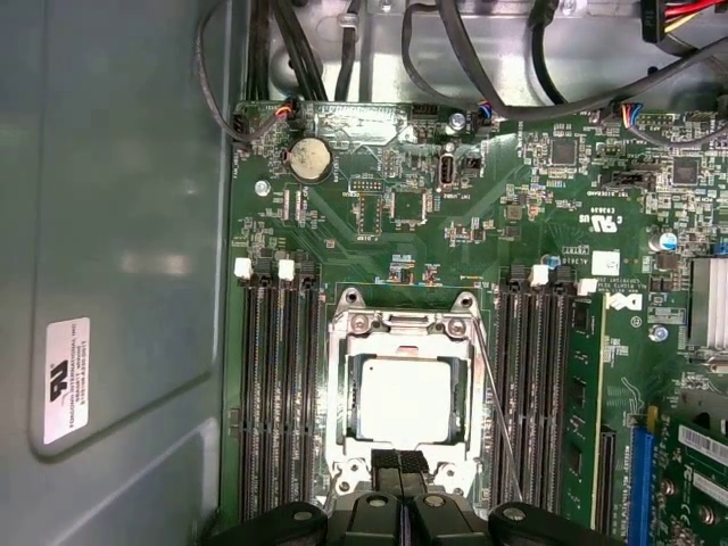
Do you think the thin silver square-frame cpu cover located at (x=406, y=328) or pixel (x=69, y=223) is closer to the camera? -> pixel (x=69, y=223)
Guess how far pixel (x=222, y=463) is from the lens. Report lengths in mm. Just the number. -> 224
Check whether the distance from the camera to pixel (x=692, y=198) exceeds 490 mm. -> No.
From the viewpoint of this shot, is pixel (x=656, y=67) under 100 mm away? -> No.
